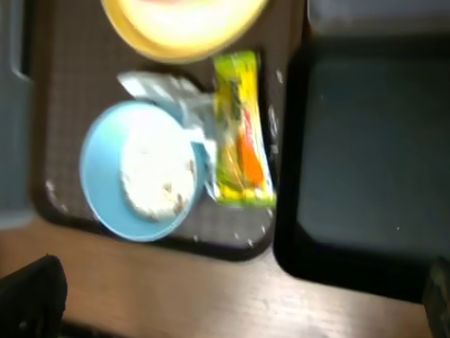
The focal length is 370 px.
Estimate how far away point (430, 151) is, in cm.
28.2
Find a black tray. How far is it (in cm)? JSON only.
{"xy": [441, 157], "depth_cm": 28.0}
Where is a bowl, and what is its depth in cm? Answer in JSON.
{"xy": [132, 116], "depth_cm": 35.1}
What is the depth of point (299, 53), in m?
0.32
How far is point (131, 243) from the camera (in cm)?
38.2
